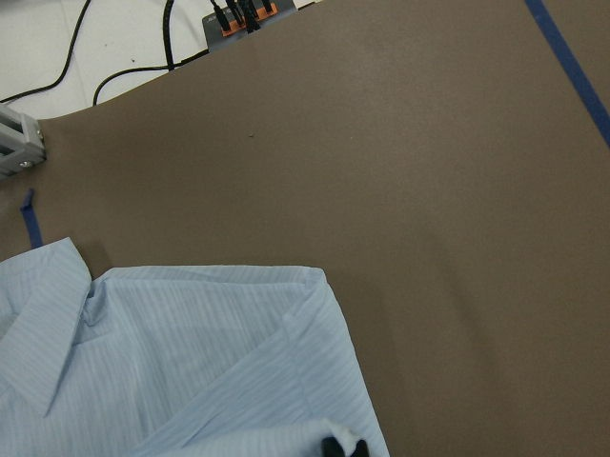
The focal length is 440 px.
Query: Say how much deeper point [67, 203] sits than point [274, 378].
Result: 2.3 inches
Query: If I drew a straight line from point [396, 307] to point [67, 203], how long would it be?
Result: 10.1 inches
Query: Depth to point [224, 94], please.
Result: 13.1 inches
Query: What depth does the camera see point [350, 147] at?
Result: 12.0 inches
